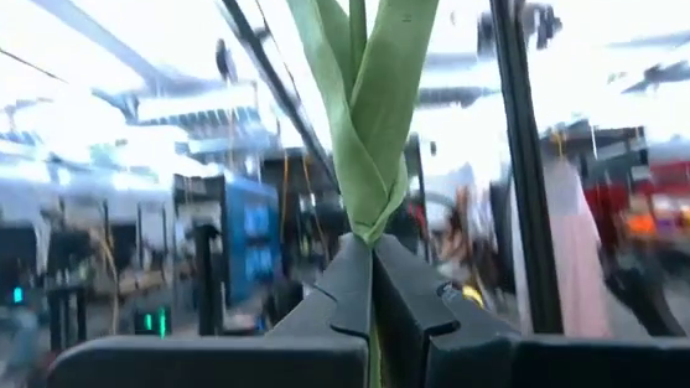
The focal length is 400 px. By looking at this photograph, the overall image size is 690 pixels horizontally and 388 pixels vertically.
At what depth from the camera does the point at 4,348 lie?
3.926 metres

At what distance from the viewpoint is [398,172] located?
0.347 feet

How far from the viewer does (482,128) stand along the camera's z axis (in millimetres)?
4533

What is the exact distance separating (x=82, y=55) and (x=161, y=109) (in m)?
1.054

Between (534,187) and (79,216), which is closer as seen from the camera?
(534,187)

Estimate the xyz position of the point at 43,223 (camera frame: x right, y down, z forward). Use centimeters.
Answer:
(-339.1, 33.5, 440.8)

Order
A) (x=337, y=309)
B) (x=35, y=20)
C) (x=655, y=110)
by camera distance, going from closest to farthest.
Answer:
(x=337, y=309) → (x=35, y=20) → (x=655, y=110)

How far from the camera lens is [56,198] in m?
4.512

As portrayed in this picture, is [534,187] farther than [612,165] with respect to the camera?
No

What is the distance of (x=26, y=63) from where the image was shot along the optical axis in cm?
361.8

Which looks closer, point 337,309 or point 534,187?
point 337,309

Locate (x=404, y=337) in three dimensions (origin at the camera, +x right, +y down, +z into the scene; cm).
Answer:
(1.1, 2.6, 7.4)

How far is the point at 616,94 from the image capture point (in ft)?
14.256

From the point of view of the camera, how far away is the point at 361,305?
68mm

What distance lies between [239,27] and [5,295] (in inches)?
162.23

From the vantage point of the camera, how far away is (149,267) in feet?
15.858

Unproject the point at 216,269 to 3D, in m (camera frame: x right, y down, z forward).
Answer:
(-0.431, 0.253, 1.335)

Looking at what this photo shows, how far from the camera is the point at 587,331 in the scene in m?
3.489

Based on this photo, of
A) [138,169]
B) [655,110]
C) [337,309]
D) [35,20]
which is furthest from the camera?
[138,169]

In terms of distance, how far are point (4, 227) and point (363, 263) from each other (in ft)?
18.220

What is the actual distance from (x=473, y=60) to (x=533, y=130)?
13.043 feet

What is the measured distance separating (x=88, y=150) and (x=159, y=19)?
2293 millimetres

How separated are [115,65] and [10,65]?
89.6cm
